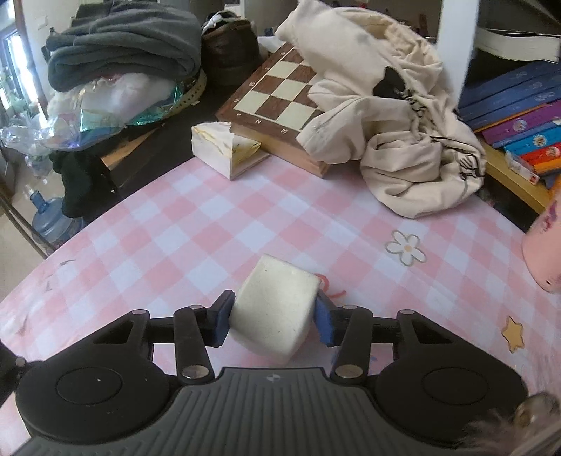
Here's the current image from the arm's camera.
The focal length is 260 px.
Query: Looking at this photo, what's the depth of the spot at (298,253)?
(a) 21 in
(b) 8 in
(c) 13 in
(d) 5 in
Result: b
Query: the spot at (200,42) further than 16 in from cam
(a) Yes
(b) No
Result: b
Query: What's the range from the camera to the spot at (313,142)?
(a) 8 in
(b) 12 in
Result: a
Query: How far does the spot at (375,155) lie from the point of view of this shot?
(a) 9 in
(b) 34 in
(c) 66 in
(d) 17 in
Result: a
